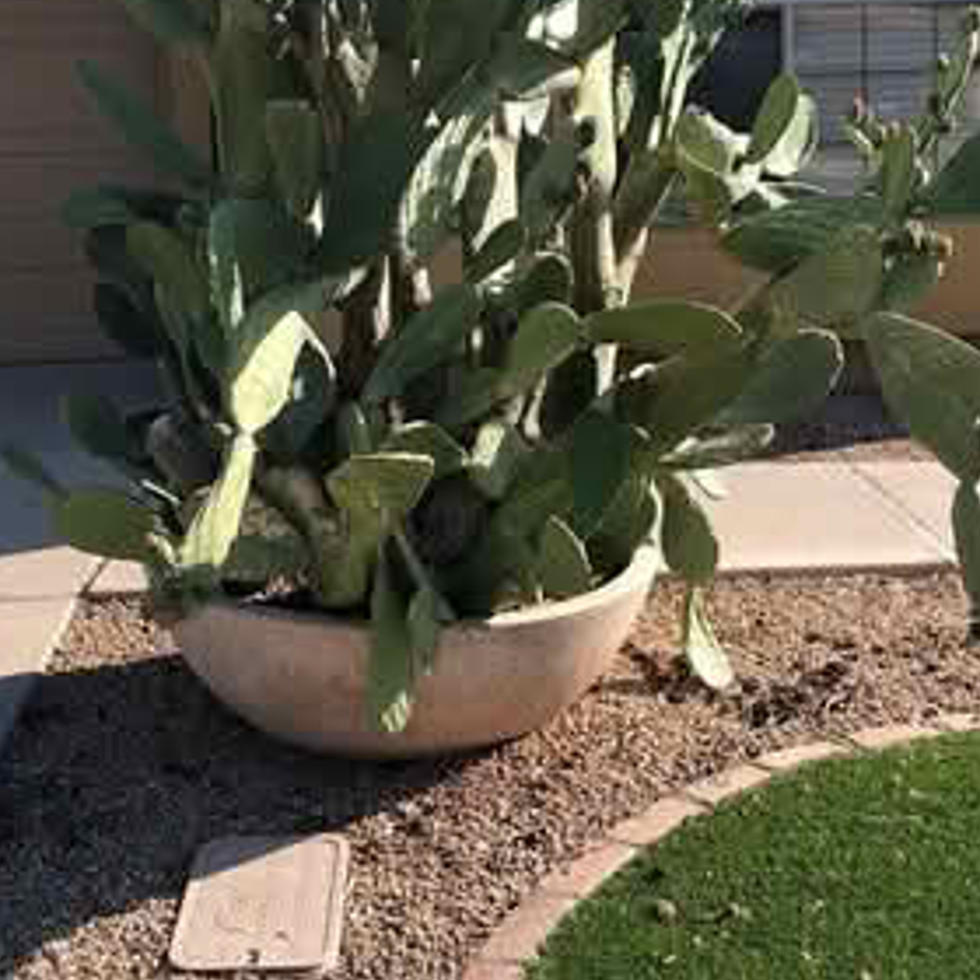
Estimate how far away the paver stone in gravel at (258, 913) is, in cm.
372.2
